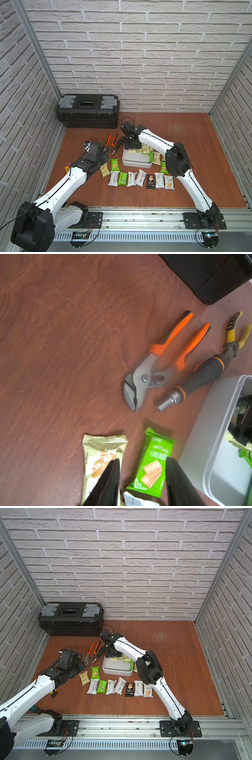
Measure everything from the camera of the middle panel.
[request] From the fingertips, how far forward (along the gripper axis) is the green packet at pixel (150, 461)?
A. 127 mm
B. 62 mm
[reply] B
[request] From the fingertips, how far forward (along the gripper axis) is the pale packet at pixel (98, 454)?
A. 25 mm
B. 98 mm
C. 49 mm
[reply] C
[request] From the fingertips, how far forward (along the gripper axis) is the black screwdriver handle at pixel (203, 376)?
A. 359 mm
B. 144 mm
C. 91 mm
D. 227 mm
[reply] B
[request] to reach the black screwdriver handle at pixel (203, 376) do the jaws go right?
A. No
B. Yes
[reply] B
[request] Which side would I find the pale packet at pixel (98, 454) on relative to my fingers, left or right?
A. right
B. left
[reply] B
